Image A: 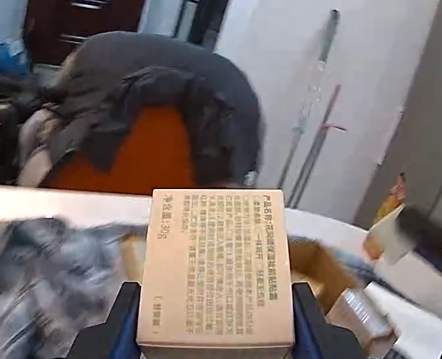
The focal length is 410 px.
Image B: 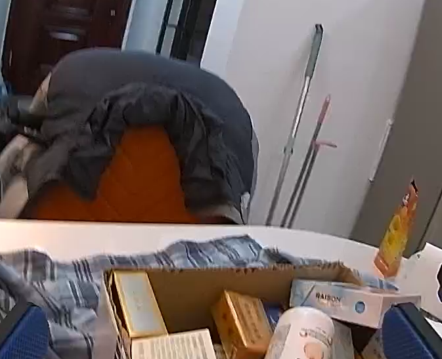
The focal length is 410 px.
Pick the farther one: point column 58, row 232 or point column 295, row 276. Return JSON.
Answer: {"answer": "point column 58, row 232"}
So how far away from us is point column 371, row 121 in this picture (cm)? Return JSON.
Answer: {"answer_cm": 188}
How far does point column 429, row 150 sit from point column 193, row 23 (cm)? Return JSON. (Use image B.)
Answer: {"answer_cm": 156}
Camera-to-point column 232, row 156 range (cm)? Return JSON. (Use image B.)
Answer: {"answer_cm": 78}
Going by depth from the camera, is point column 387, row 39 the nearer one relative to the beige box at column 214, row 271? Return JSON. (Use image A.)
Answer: {"answer": false}
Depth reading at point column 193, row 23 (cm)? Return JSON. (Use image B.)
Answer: {"answer_cm": 237}
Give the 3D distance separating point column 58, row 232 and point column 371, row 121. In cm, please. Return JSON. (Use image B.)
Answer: {"answer_cm": 174}
